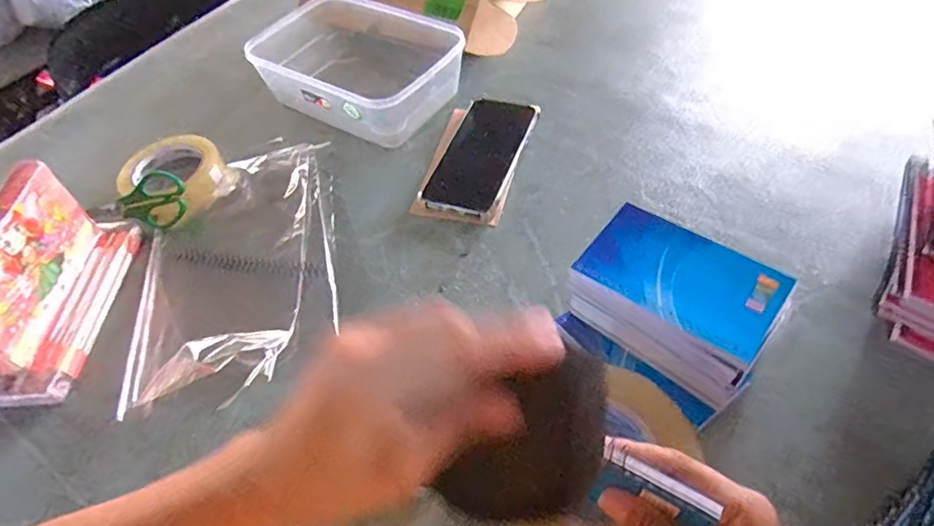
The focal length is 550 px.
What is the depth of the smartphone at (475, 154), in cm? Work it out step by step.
Edge pixels: (500, 101), (451, 218)
True span across the line of sight ≈ 13.4 cm
Span in the image = √((500 − 451)² + (218 − 101)²) = 127 px
Distance = focal length × true span / span in the image = 550 × 13.4 / 127 = 58.0 cm
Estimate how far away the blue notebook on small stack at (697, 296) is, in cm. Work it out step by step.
Edge pixels: (592, 240), (773, 325)
True span across the line of sight ≈ 14.1 cm
Span in the image = √((773 − 592)² + (325 − 240)²) = 200 px
Distance = focal length × true span / span in the image = 550 × 14.1 / 200 = 38.8 cm
